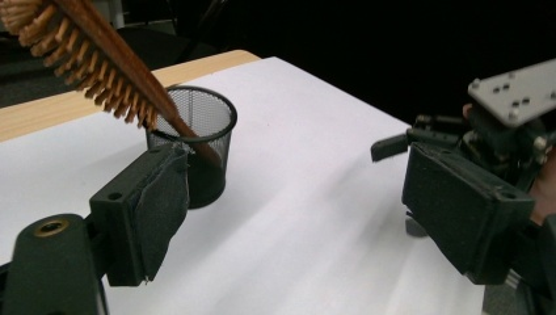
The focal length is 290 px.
The segment joining the surface at (356, 284) and the surface at (456, 292) has a length of 0.114 metres.
The segment joining the surface at (304, 285) and the surface at (286, 272) has a length of 0.021 metres.
The segment joining the surface at (131, 133) and the surface at (266, 284) has a length of 0.259 metres.
